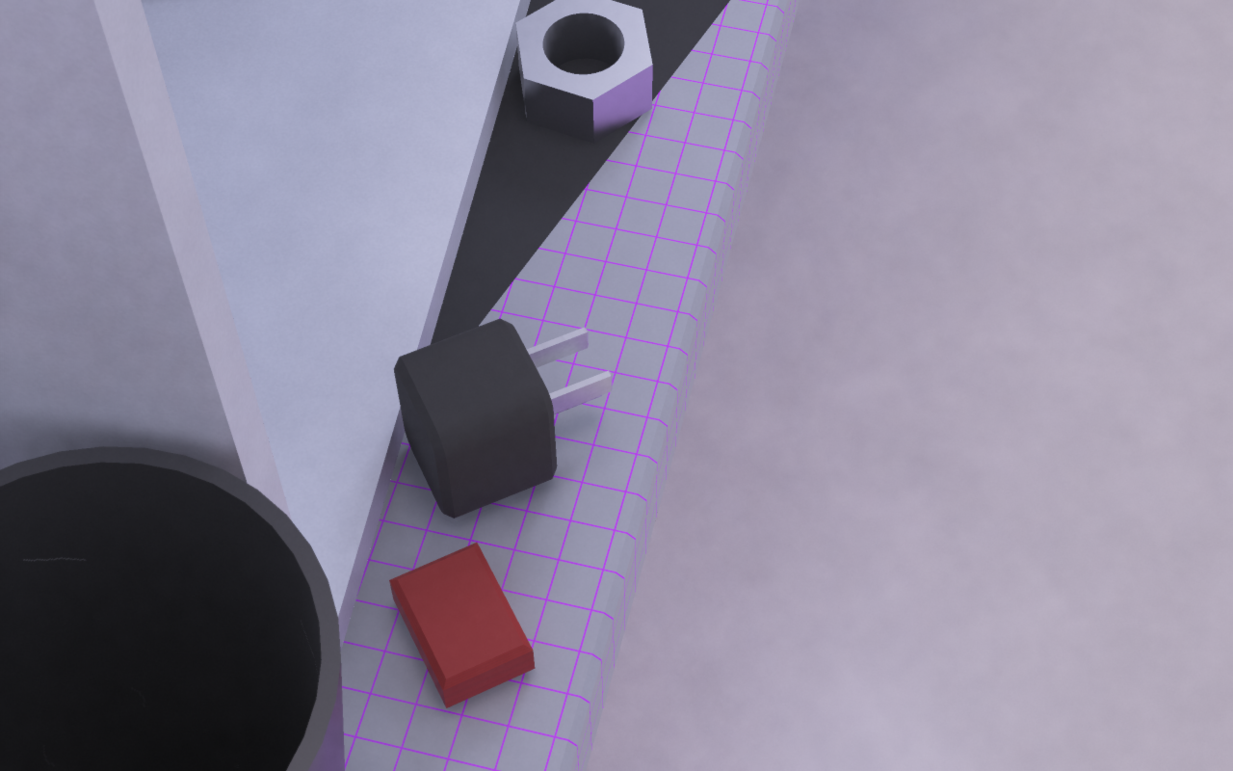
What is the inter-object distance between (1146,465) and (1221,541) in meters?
0.075

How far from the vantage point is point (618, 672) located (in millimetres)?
1374

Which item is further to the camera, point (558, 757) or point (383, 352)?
point (383, 352)

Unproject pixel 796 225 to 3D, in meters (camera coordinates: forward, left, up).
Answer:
(1.574, -0.138, 0.122)

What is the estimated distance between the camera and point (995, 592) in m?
1.404

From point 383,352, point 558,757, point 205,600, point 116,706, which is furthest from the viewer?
point 383,352

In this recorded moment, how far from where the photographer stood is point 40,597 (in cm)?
35.7

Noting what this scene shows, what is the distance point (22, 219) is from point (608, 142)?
241 millimetres

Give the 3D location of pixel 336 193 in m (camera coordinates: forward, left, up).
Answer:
(0.495, 0.067, 0.046)

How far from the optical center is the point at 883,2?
169.8cm

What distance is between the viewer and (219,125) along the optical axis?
50.7cm

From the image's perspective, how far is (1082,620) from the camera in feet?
4.567

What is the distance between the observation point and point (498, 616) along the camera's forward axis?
43.3 cm

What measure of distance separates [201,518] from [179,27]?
0.716 feet

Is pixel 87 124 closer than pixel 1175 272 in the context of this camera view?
Yes

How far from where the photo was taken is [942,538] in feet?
4.681

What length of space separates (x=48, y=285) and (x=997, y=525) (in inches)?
46.58
